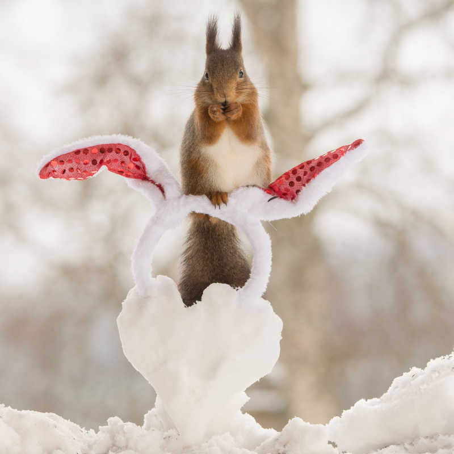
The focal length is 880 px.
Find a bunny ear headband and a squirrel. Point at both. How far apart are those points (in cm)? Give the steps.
Bunny ear headband: pixel (179, 205), depth ≈ 88.7 cm
Squirrel: pixel (221, 163), depth ≈ 90.5 cm
Offset across the image ≈ 6.0 cm
Depth offset = 90.5 - 88.7 = 1.8 cm
Straight-line distance = √(offset across the image² + depth offset²) = √(6.0² + 1.8²) = 6.3 cm
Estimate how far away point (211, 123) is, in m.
0.900
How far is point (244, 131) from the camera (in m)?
0.906
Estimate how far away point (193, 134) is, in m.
0.924
